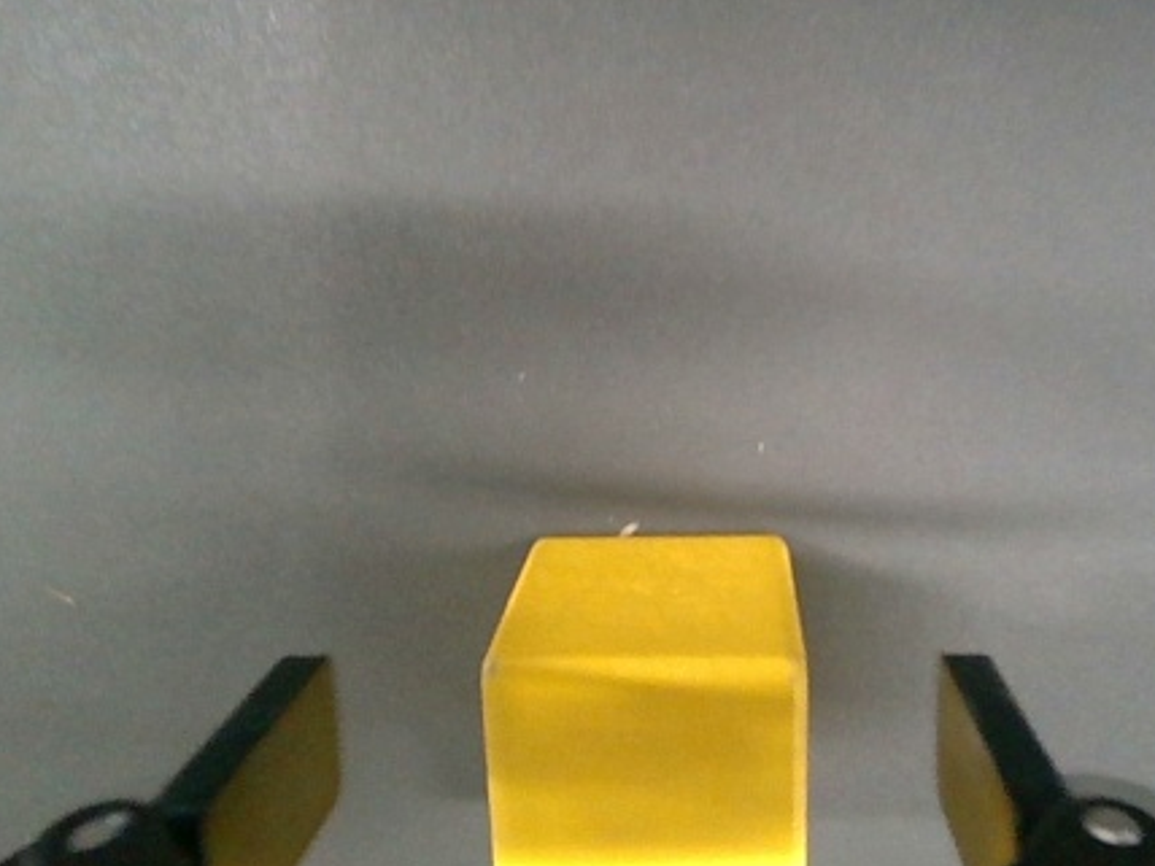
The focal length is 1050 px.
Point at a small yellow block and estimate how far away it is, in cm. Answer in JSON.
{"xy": [643, 683], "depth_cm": 16.0}
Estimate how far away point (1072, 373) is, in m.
0.198
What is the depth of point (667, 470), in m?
0.203
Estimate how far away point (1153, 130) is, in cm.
18.9
